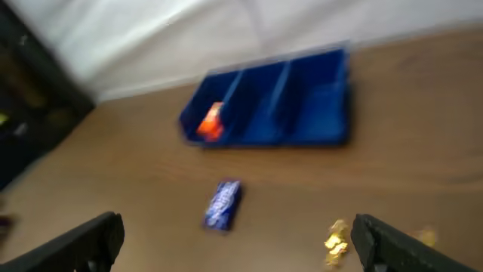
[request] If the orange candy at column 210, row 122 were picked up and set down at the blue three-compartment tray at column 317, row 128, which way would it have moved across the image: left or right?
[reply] Right.
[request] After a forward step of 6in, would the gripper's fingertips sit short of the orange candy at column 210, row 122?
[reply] Yep.
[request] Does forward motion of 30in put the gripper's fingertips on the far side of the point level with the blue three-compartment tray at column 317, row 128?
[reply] Yep.
